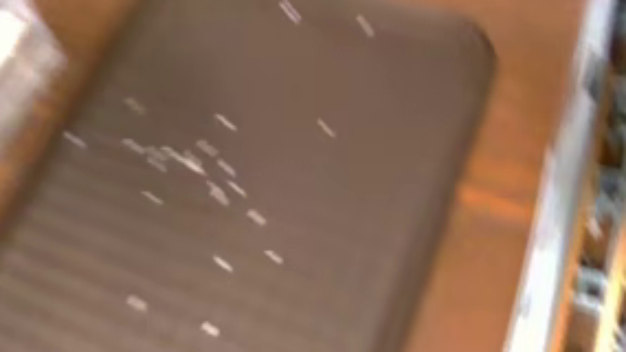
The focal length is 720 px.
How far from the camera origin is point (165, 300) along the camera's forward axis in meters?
0.486

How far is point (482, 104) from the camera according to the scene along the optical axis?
50.5 centimetres

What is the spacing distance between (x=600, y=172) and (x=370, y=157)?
5.92 inches

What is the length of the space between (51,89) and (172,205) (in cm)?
15.7

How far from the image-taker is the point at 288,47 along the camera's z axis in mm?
549

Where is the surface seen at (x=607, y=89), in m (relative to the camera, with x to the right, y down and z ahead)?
(0.198, -0.059, 0.476)

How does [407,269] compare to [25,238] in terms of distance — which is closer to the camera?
[407,269]

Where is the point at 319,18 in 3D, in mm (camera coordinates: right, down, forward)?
(5, -124, 555)

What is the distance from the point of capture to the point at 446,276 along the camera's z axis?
1.525 ft

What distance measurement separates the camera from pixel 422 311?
0.458 meters

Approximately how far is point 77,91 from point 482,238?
330 millimetres

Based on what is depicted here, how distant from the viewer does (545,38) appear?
520 millimetres

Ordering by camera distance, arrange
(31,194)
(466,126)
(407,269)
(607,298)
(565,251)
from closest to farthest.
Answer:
(565,251)
(607,298)
(407,269)
(466,126)
(31,194)

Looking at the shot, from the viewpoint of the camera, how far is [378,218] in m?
0.484

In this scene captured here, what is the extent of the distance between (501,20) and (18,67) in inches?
14.52

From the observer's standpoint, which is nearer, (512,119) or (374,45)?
(512,119)

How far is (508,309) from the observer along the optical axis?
45.1 centimetres

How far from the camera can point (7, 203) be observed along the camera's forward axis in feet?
1.760

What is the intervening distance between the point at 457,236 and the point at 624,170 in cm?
11.3

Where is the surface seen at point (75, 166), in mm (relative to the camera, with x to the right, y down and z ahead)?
(-179, -8, 539)

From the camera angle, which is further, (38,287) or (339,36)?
(339,36)

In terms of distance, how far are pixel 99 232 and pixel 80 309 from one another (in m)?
0.054

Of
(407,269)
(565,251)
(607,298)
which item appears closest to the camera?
(565,251)
